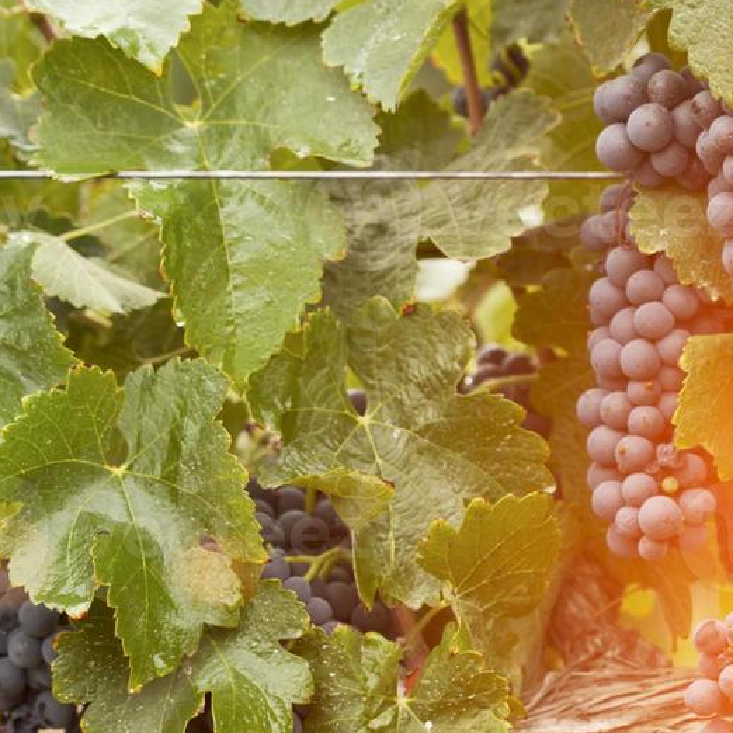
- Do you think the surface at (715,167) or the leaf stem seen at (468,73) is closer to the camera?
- The surface at (715,167)
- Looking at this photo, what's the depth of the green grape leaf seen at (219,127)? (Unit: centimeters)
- Around 79.4 centimetres
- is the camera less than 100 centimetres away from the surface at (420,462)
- Yes
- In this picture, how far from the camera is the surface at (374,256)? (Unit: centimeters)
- Around 81.0 centimetres
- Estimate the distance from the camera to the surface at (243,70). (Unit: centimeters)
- Around 79.4 centimetres
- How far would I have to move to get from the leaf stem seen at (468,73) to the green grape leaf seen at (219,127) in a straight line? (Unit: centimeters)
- Around 10.2 centimetres
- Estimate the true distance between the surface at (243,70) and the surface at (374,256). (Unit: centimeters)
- Around 7.2 centimetres
